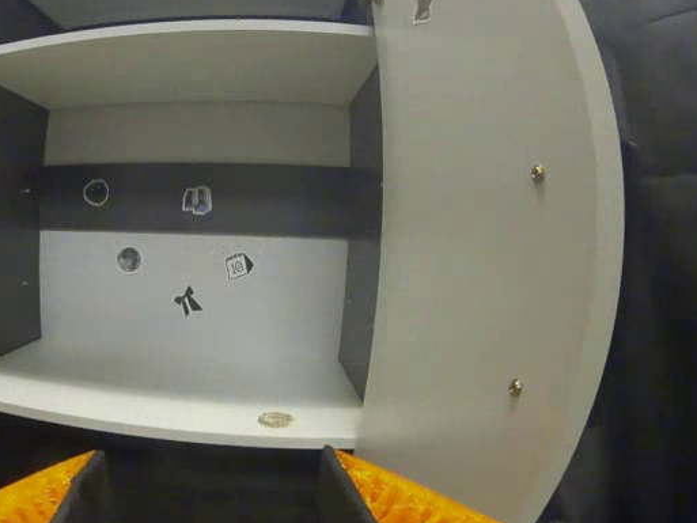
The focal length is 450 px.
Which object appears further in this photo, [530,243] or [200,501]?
[200,501]

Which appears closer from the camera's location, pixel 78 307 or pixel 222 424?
pixel 222 424

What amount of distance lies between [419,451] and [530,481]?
12.6cm

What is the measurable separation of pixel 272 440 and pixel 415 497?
293mm

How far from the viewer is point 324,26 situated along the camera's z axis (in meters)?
0.392

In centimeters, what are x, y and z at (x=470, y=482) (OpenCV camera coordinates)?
(7.3, 12.5, 19.2)

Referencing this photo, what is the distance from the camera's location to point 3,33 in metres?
0.349

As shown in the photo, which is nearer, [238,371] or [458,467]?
[458,467]

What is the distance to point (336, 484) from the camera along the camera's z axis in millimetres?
127

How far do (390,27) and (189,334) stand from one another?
0.548m

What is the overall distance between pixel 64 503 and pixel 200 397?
37.5 cm

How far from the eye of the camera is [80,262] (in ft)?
1.893

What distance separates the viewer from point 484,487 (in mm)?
179

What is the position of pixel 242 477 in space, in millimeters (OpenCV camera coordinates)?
(-136, 367, 558)

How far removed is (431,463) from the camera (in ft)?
0.793

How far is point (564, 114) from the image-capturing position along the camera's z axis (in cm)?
14.6

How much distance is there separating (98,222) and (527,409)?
63.5 cm

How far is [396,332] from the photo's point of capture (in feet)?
1.126

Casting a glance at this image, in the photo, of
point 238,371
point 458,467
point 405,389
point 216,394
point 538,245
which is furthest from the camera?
point 238,371

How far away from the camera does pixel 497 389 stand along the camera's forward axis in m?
0.192

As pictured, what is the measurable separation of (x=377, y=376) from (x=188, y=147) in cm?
47.0

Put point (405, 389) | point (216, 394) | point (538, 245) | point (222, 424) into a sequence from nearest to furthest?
point (538, 245)
point (405, 389)
point (222, 424)
point (216, 394)

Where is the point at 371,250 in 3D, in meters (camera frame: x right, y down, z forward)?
(0.028, -0.014, 0.512)
